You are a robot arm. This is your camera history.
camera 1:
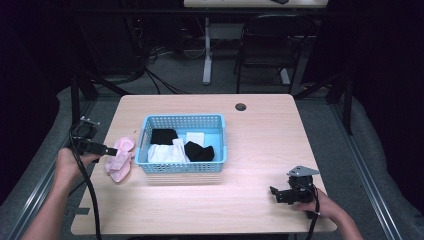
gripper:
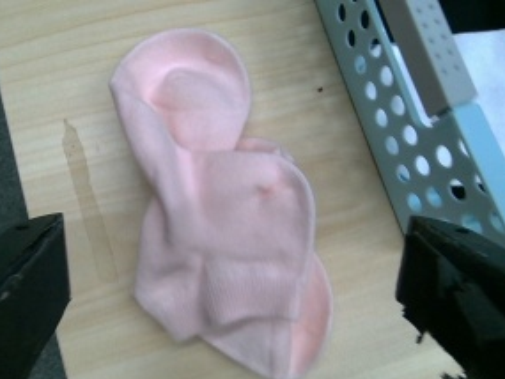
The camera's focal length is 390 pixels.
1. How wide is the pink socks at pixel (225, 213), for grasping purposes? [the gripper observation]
It's about 84mm across.
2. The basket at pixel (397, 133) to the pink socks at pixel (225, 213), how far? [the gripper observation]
I'd say 91mm.
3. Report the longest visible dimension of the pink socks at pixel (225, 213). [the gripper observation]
It's about 176mm long.
